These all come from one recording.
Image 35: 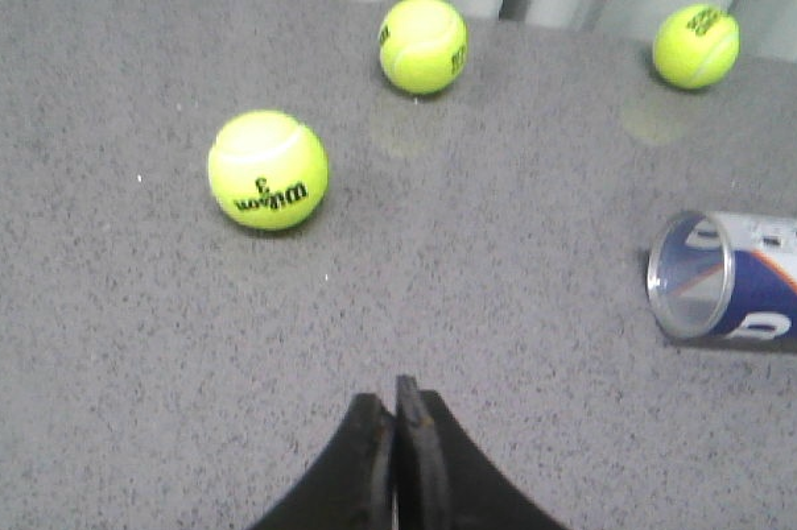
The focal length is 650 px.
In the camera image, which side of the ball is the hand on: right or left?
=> right
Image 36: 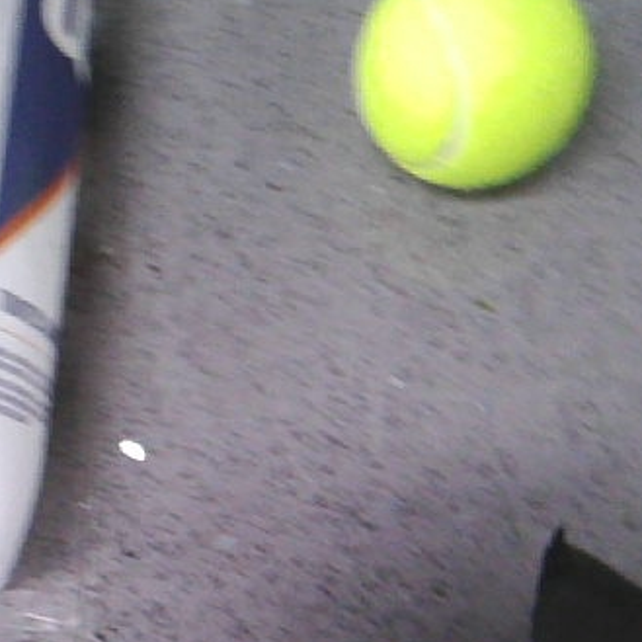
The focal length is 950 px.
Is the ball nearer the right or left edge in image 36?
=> right
